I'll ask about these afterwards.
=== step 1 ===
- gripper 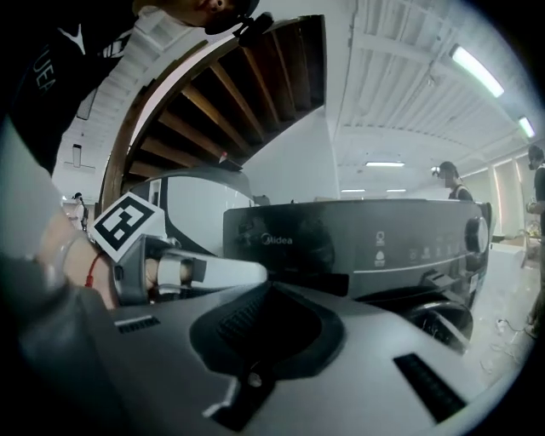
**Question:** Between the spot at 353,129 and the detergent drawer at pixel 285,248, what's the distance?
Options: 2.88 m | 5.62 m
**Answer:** 2.88 m

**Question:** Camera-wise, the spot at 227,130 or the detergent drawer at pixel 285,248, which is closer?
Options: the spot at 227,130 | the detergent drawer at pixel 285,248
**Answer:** the detergent drawer at pixel 285,248

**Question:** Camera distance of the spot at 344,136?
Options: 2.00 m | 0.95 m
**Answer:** 2.00 m

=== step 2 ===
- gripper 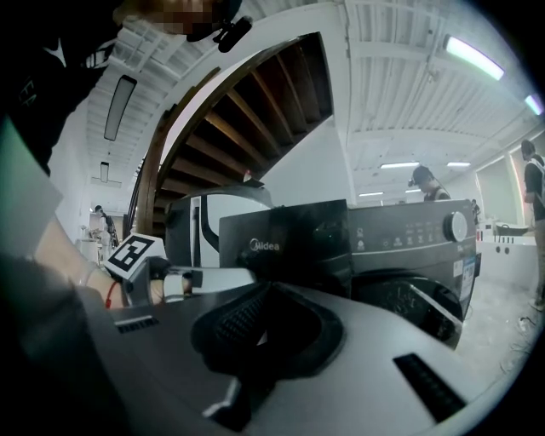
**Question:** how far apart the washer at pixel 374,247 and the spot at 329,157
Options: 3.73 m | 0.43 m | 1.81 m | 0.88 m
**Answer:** 1.81 m

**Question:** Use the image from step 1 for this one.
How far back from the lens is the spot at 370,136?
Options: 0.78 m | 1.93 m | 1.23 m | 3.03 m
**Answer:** 1.93 m

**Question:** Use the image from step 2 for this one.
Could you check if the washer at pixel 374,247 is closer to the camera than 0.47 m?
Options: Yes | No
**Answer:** Yes

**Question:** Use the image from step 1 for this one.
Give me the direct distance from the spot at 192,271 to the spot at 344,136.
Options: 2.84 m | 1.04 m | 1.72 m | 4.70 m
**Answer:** 2.84 m

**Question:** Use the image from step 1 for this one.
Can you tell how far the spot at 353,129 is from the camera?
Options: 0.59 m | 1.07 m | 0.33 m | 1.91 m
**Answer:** 1.91 m

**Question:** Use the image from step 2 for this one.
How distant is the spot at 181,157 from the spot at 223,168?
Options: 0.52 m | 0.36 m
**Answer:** 0.52 m

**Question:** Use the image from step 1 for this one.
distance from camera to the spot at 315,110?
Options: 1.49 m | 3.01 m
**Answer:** 1.49 m

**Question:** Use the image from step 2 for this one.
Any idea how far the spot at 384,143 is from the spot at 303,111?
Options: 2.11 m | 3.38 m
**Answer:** 2.11 m

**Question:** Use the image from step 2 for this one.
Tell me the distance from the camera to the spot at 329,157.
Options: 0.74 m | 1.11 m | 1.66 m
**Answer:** 1.66 m

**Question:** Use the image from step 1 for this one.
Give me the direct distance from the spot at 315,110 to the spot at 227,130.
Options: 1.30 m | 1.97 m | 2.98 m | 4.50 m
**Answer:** 1.30 m

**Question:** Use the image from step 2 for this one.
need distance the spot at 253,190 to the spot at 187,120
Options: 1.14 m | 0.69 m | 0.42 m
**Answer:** 1.14 m

